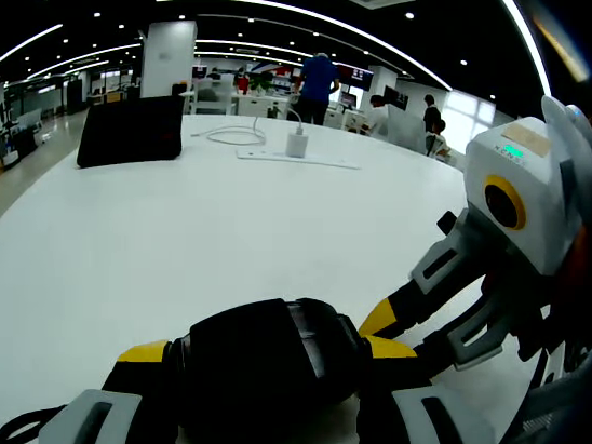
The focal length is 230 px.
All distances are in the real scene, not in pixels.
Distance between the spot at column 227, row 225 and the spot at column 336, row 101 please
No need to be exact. 4.05m
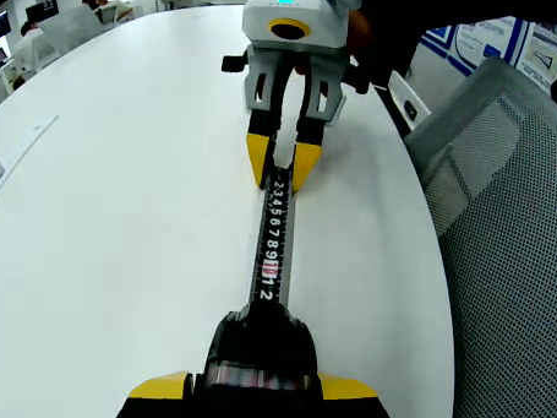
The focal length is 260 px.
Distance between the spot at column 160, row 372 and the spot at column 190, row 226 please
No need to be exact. 0.12m
